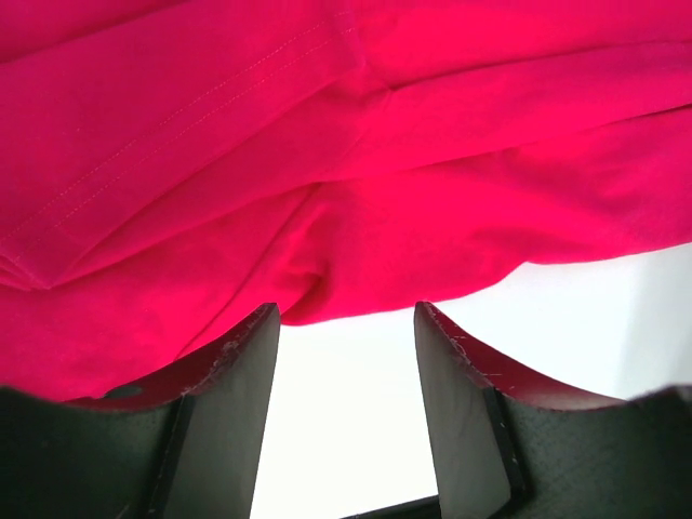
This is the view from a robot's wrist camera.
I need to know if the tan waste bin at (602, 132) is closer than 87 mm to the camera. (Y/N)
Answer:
I'd need a view that shows the tan waste bin, and this one doesn't.
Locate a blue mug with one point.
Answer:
I can't tell, because I don't see any blue mug.
